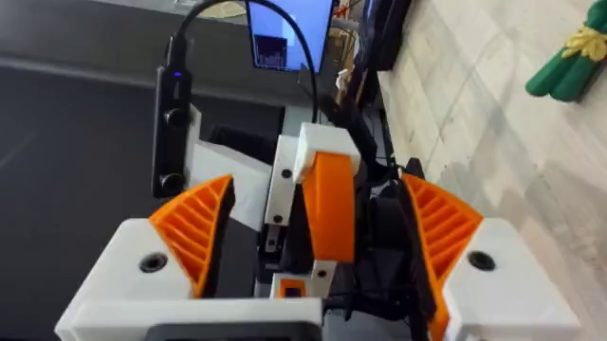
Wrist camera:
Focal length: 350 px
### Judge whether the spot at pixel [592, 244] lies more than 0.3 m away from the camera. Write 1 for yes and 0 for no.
0

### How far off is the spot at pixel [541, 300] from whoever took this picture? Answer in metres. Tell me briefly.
Roughly 0.10 m.

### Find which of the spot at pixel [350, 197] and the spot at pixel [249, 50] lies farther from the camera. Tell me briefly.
The spot at pixel [249, 50], by depth.

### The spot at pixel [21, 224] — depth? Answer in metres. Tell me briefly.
The spot at pixel [21, 224] sits about 2.03 m away.

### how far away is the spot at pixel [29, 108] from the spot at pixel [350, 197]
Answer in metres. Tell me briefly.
Around 3.32 m, point to point.

